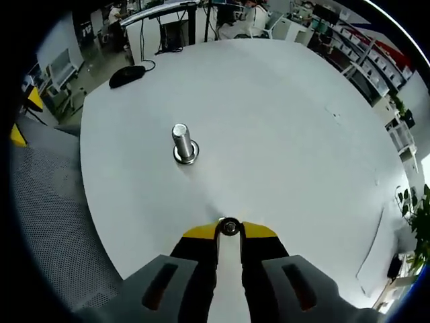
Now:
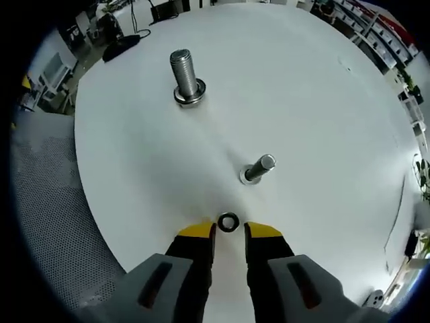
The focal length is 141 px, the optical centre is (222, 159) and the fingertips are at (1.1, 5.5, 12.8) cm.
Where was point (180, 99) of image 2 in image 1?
[178, 159]
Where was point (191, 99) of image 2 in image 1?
[188, 160]
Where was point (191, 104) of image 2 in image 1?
[187, 164]
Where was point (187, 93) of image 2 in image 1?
[184, 155]
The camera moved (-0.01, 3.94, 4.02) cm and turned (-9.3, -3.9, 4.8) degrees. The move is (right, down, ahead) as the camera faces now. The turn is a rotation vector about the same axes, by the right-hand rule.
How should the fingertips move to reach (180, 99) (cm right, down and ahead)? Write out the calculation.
Same point in image 1: (178, 159)
Lens distortion: too large to triangulate
Estimated depth ≈ 13.9 cm
Right of the camera ≈ -4.5 cm
Down from the camera ≈ -6.5 cm
From the fingertips = (right, down, depth) − fingertips = (-4.5, -6.5, 13.9) − (1.1, 5.5, 12.8) = (-5.6, -12.0, 1.1) cm
Would the fingertips close on that exact spot? no
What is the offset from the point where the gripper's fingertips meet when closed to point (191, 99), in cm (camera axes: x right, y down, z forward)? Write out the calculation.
Same point in image 1: (188, 160)
Lens distortion: too large to triangulate
Estimated depth ≈ 13.9 cm
Right of the camera ≈ -3.2 cm
Down from the camera ≈ -6.5 cm
From the fingertips = (right, down, depth) − fingertips = (-3.2, -6.5, 13.9) − (1.1, 5.5, 12.8) = (-4.3, -12.0, 1.1) cm
Would the fingertips close on that exact spot? no
